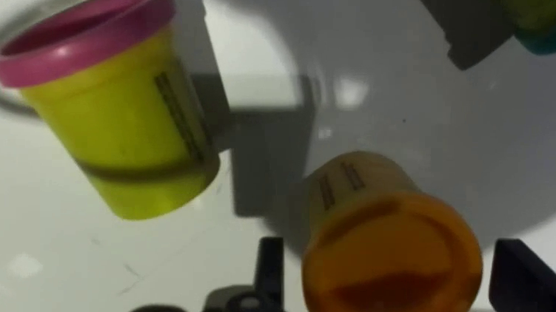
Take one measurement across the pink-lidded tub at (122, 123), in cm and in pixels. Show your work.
Physical size ≈ 6.9 cm
Edges: (72, 7), (145, 219)
Apparent size = √((145 − 72)² + (219 − 7)²) = 224 px
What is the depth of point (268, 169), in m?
0.193
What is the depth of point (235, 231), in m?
0.203
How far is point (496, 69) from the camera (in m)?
0.184
